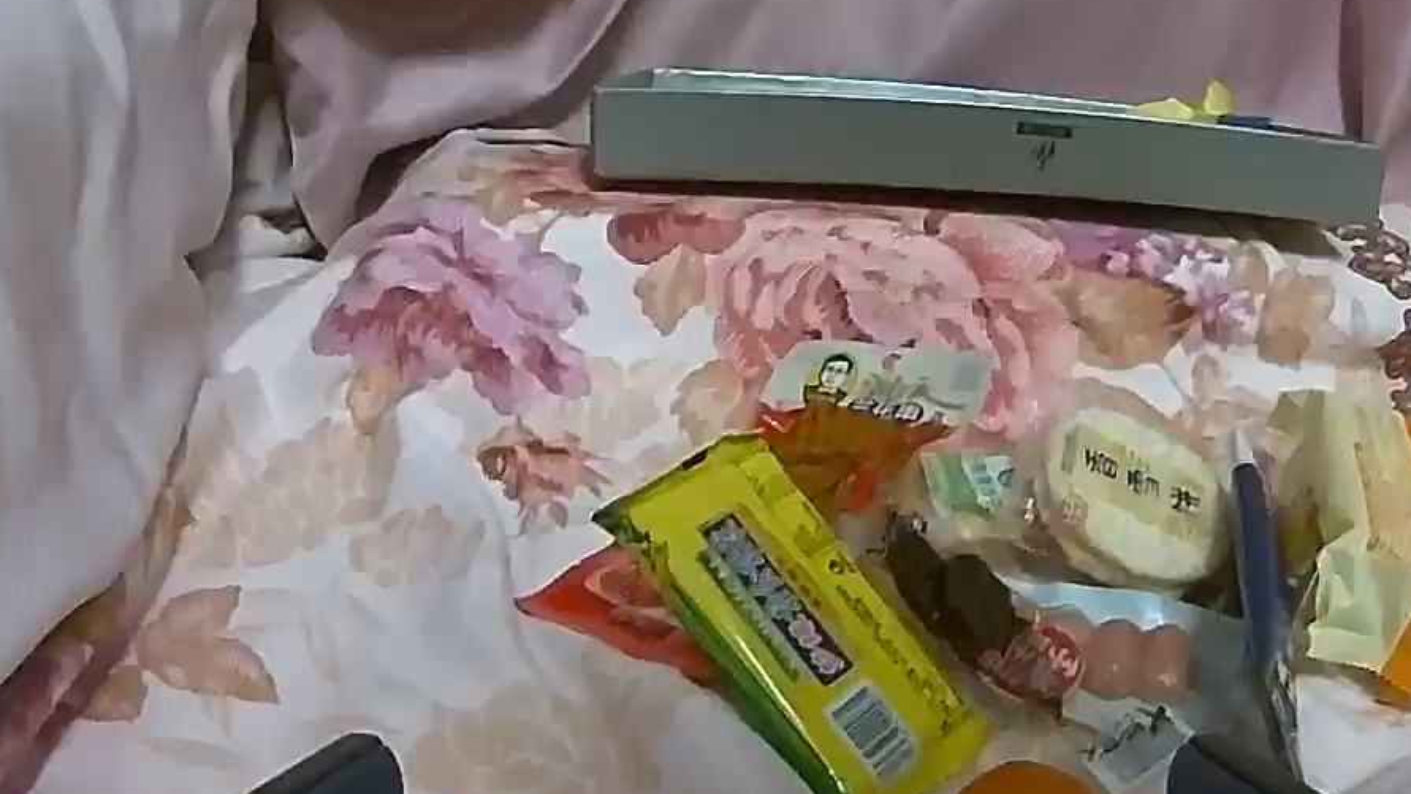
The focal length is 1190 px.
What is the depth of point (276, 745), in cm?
27.1
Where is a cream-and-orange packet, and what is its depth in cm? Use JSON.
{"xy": [1397, 558], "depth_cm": 32.2}
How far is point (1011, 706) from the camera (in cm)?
31.3
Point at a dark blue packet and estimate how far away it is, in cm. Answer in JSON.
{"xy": [1255, 571], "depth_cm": 32.9}
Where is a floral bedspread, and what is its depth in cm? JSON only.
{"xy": [488, 699], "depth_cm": 30.0}
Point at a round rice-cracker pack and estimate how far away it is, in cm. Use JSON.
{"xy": [1136, 498], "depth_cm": 37.1}
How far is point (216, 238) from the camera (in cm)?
47.8
